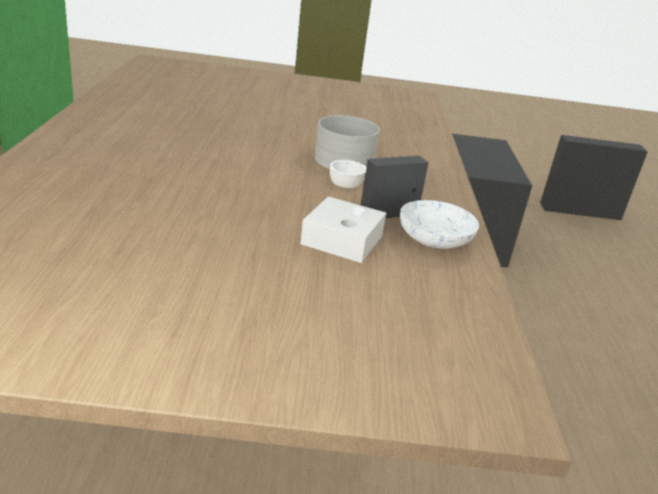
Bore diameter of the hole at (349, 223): 3cm
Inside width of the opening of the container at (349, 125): 13cm
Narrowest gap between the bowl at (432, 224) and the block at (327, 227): 3cm
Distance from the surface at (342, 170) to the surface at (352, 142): 6cm
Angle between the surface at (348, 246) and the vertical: 0 degrees
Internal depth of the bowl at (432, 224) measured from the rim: 4cm
